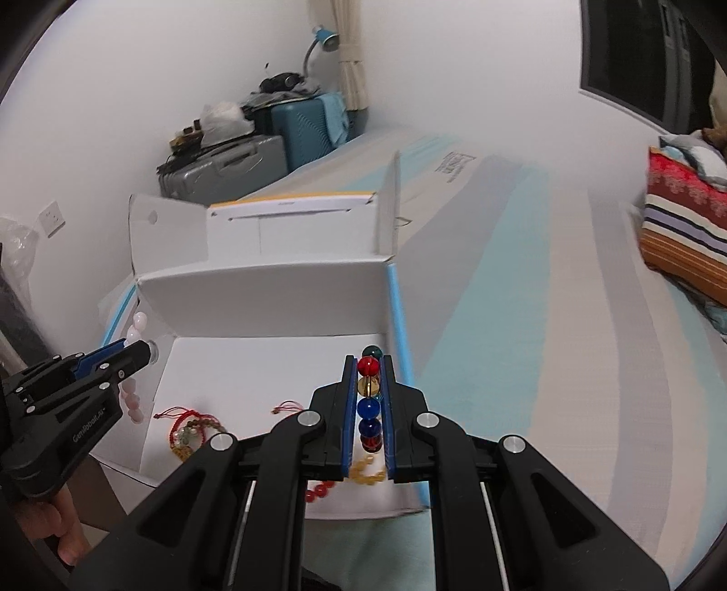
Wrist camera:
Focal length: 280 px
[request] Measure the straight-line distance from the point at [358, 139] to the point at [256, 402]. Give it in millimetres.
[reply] Approximately 1155 mm.
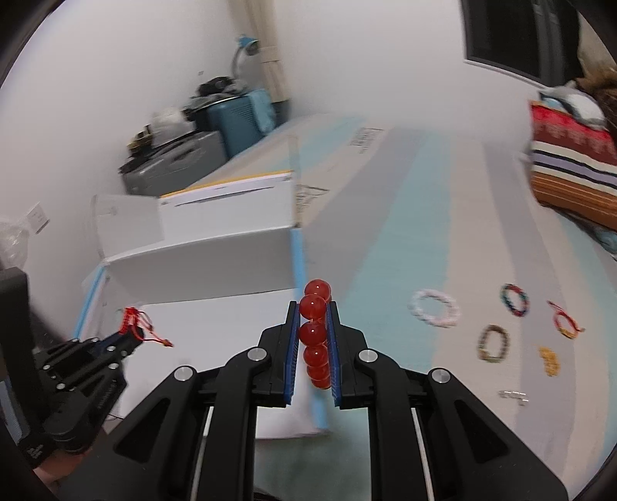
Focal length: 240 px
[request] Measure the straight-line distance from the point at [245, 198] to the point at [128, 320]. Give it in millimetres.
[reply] Approximately 386 mm.
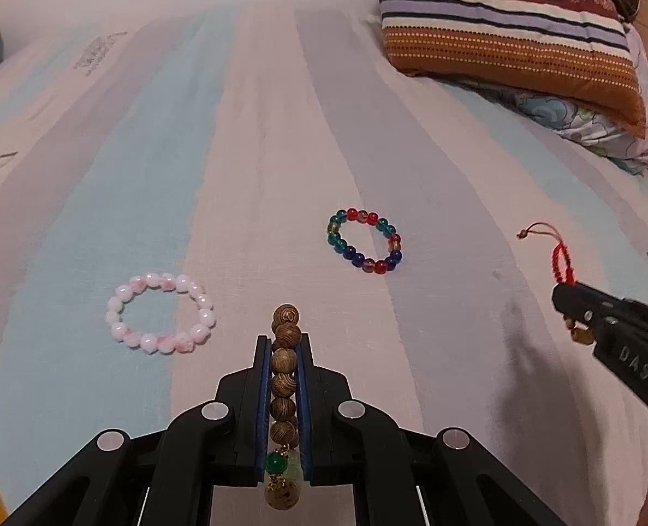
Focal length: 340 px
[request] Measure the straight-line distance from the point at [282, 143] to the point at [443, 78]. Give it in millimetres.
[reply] Approximately 514 mm.
